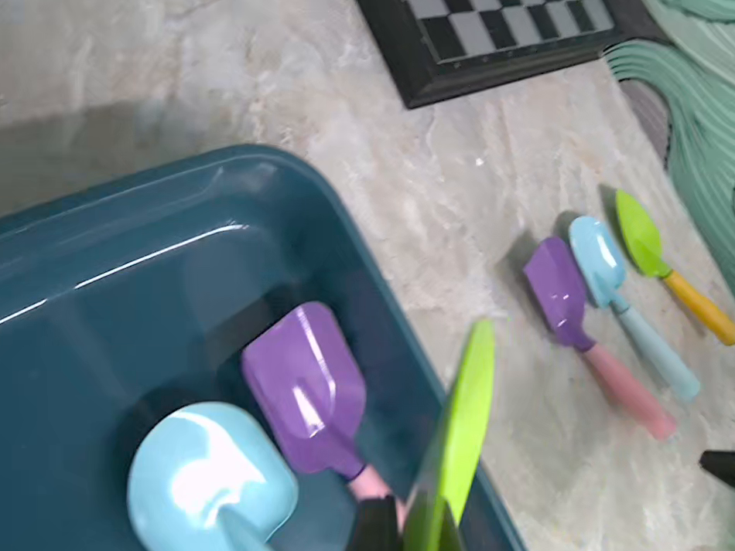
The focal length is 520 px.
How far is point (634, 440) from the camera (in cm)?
48.0
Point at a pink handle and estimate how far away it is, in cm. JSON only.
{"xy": [606, 365], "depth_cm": 46.9}
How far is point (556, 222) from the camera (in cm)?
51.5
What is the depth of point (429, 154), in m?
0.45
